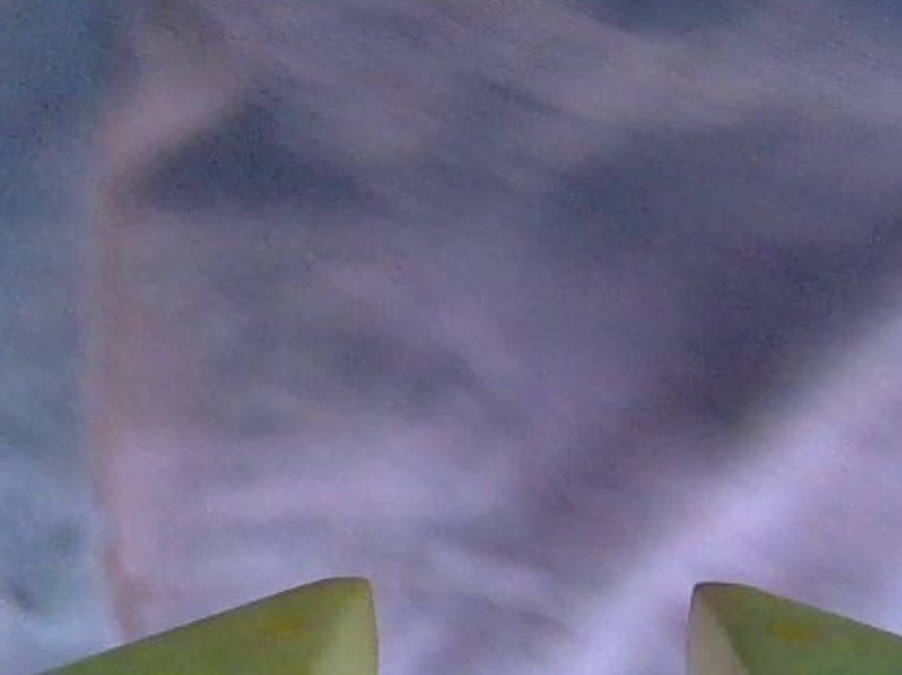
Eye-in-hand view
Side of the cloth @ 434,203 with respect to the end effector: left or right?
Left, as far as I can tell.
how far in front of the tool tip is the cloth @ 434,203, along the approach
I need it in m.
Approximately 0.037 m.
